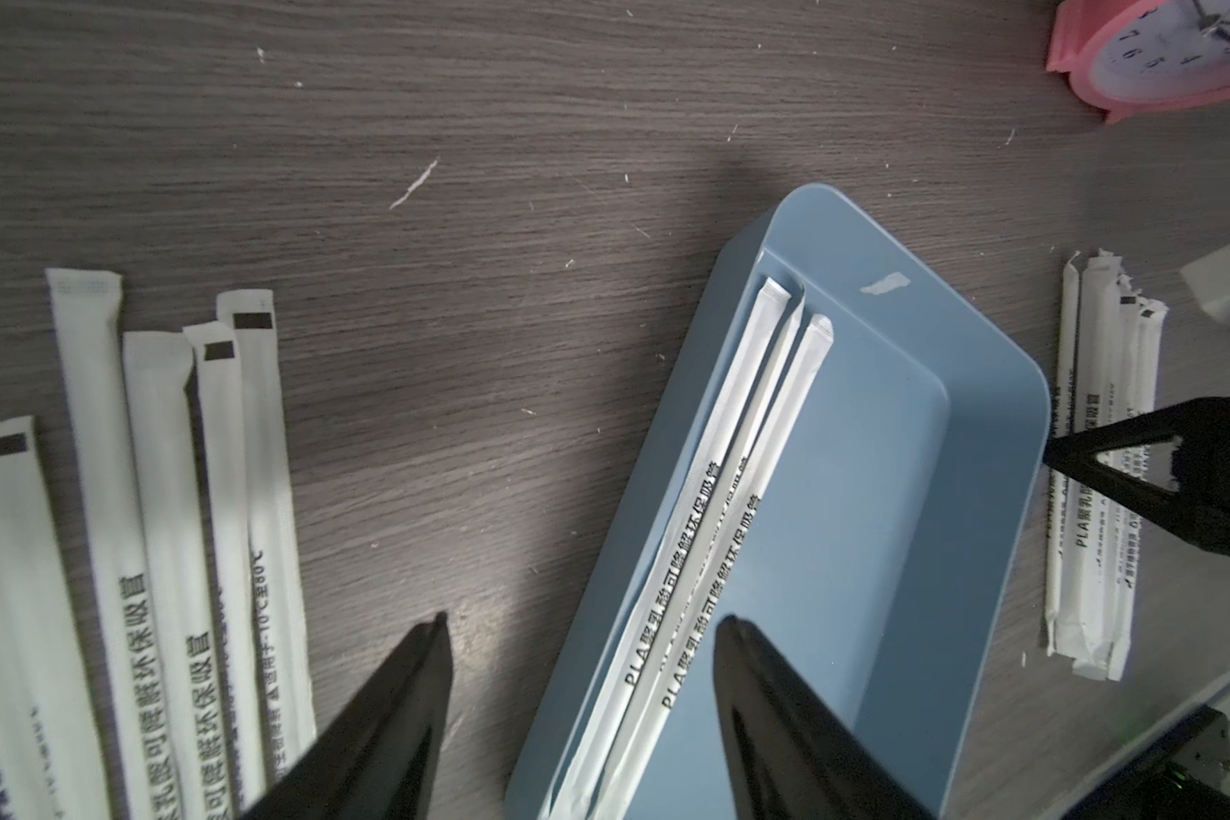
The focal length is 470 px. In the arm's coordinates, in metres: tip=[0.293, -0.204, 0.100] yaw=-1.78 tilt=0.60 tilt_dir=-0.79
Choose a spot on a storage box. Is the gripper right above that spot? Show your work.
Storage box: pixel (870, 527)
Spot straight below the gripper: (490, 541)
Gap right in the image ≈ 0.192 m
Gap up in the image ≈ -0.011 m (measured in the arm's xy plane; from this camera angle, the point appears above the landing spot)
Image right, in the arm's axes = (cos(yaw), sin(yaw)) = (cos(-1.78), sin(-1.78)) = (-0.208, -0.978)
Image up, in the arm's axes = (-sin(yaw), cos(yaw)) = (0.978, -0.208)
Move = gap right × image right + gap up × image up = 0.192 × (-0.208, -0.978) + (-0.011) × (0.978, -0.208) = (-0.051, -0.185) m
New position = tip + move = (0.293, -0.204) + (-0.051, -0.185) = (0.242, -0.389) m
Distance to move = √((-0.051)² + (-0.185)²) = 0.192 m
Lined up (within 0.02 m)? 0.192 ≥ 0.02, so no
